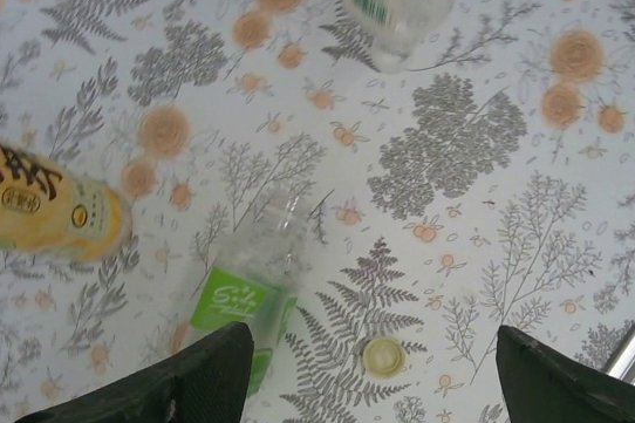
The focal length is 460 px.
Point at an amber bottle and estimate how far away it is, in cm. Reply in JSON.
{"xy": [50, 209], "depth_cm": 26.8}
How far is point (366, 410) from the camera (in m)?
0.341
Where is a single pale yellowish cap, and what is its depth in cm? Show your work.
Location: (383, 357)
Edges: (362, 357), (404, 357)
Span in the image = 404 - 362 = 42 px
Physical span ≈ 3.1 cm
Distance from the camera = focal length · physical span / span in the image = 460 · 3.1 / 42 = 34.0 cm
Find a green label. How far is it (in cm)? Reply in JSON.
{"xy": [250, 300], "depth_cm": 29.1}
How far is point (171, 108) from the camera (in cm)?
36.2
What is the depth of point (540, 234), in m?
0.343
